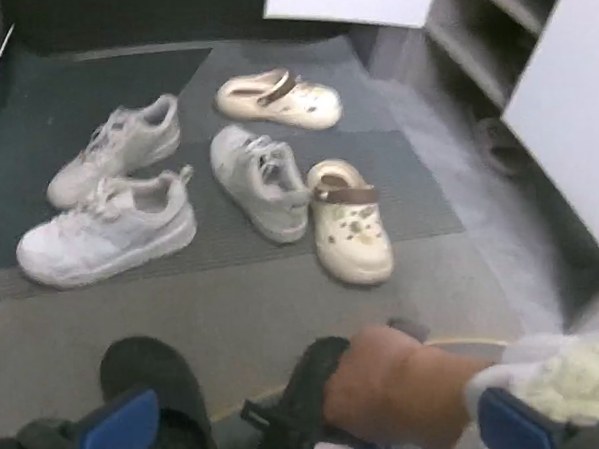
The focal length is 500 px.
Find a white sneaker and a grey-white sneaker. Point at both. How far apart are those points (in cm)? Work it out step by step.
White sneaker: at (133, 139), depth ≈ 77.9 cm
Grey-white sneaker: at (257, 170), depth ≈ 76.9 cm
Difference in the image plane ≈ 22.6 cm
Depth difference = 77.9 - 76.9 = 1.0 cm
Straight-line distance = sqrt(difference in the image plane^2 + depth difference^2) = sqrt(22.6^2 + 1.0^2) = 22.6 cm
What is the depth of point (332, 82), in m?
1.143
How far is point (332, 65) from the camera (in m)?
1.186
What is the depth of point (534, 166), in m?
1.087
